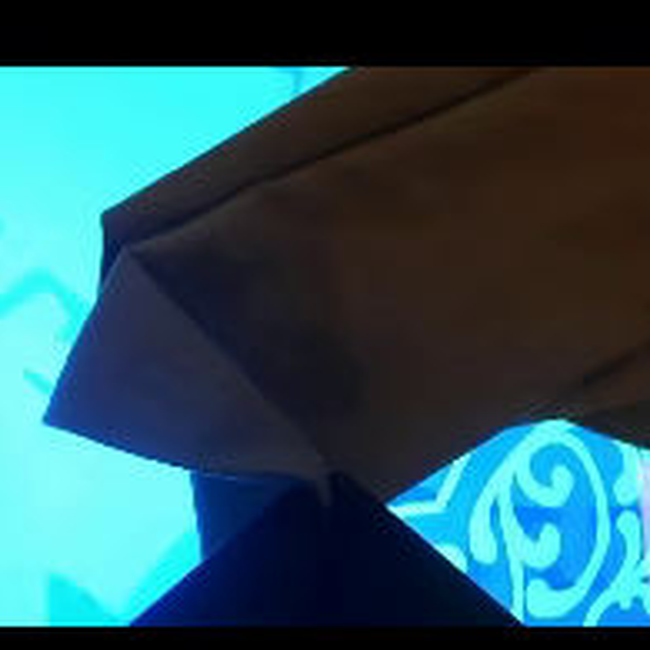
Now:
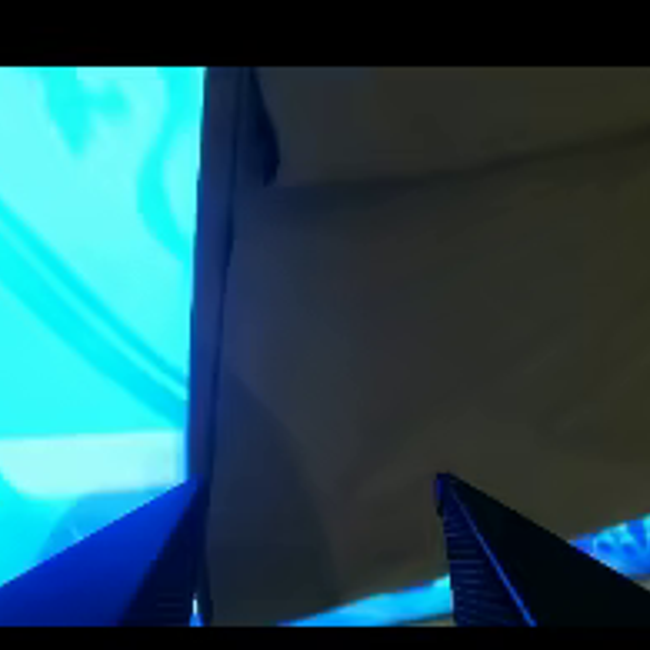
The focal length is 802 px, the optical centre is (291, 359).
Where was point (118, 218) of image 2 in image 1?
out of view
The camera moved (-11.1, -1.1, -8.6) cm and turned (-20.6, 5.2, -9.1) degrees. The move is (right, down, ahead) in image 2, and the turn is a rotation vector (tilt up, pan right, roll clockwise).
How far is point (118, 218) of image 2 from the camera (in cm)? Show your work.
Same point in image 1: out of view, so can't triangulate
Estimated depth ≈ 27.3 cm
